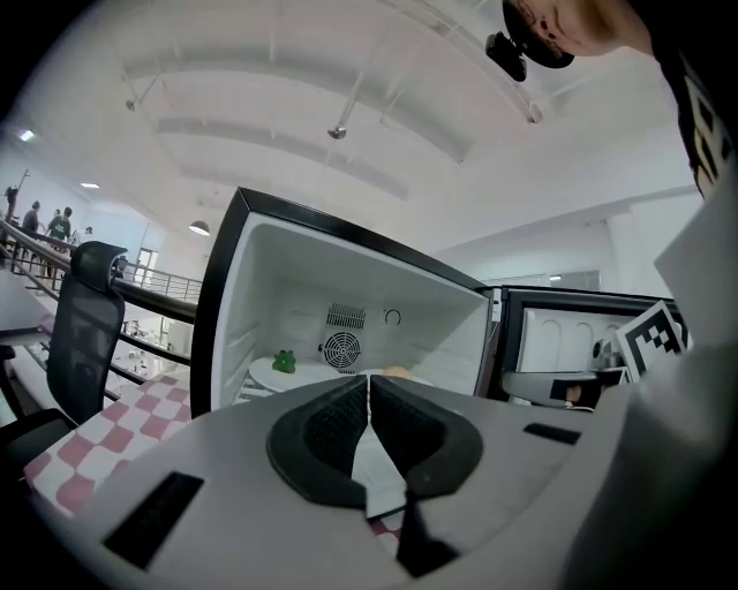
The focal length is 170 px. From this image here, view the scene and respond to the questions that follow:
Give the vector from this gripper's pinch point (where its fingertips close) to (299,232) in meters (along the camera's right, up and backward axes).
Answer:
(-0.074, 0.112, -0.043)

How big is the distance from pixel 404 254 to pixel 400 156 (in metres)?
3.15

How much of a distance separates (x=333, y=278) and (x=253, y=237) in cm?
16.1

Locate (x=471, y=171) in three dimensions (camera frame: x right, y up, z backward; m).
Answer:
(1.625, 1.954, -2.198)

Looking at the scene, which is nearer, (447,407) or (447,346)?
(447,407)

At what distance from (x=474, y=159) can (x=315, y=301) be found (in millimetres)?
3336

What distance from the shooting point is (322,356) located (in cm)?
35.4

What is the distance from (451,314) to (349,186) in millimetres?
3376

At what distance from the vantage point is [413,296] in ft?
1.10

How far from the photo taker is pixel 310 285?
0.36 m

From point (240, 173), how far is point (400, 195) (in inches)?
115.94

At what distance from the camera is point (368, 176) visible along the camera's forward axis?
9.325ft

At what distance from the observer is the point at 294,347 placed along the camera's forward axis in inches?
13.31

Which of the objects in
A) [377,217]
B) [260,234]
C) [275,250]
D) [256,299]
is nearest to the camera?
[260,234]

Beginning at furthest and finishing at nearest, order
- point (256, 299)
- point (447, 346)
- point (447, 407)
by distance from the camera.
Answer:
1. point (447, 346)
2. point (256, 299)
3. point (447, 407)

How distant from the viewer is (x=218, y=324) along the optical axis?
0.391ft

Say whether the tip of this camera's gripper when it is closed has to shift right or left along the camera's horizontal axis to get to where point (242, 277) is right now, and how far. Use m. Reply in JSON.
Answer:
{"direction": "left", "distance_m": 0.126}

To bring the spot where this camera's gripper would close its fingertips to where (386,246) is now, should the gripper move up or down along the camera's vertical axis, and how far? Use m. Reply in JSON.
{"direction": "up", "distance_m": 0.107}

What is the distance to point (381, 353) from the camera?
425 mm

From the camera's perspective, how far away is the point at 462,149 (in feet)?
6.85

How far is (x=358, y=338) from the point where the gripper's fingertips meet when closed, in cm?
29.3

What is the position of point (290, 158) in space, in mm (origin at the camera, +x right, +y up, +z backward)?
(-1367, 2351, -2419)

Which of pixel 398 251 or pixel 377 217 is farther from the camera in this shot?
pixel 377 217

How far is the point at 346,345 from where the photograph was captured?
1.228ft

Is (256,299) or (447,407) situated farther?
(256,299)

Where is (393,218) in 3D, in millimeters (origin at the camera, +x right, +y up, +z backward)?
(518, 1569, -3434)

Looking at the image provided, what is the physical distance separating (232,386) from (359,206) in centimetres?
348.7
